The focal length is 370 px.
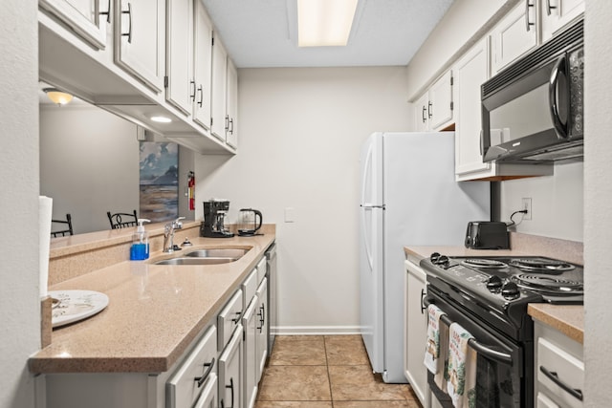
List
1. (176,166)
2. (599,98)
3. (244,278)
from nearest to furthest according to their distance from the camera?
(599,98) → (244,278) → (176,166)

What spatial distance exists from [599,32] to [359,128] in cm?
263

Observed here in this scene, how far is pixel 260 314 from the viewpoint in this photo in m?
2.18

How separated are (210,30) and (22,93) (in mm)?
1909

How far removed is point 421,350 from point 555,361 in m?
1.11

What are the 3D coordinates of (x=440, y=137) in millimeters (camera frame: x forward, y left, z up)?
(2350, -864, 430)

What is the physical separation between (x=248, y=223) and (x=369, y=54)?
1.76m

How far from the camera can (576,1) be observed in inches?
52.7

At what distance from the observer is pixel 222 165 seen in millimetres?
3285

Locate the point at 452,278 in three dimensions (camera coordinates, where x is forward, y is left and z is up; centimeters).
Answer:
(151, -61, -31)

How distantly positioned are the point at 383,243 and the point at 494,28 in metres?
1.35

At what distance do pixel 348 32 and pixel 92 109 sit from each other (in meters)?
3.33

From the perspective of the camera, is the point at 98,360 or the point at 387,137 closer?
the point at 98,360

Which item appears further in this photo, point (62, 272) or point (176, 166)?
point (176, 166)

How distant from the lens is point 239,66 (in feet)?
10.6

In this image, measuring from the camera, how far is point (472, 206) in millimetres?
2338

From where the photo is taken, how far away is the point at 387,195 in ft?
7.70

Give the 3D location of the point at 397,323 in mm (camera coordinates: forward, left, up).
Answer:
(2371, -592, -775)

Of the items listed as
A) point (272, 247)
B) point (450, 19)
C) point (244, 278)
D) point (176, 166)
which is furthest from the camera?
point (176, 166)

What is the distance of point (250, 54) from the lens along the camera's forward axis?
299 centimetres

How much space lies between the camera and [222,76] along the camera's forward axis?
2.69 m

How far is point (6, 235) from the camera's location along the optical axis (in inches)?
26.0

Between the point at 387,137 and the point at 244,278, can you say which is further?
the point at 387,137
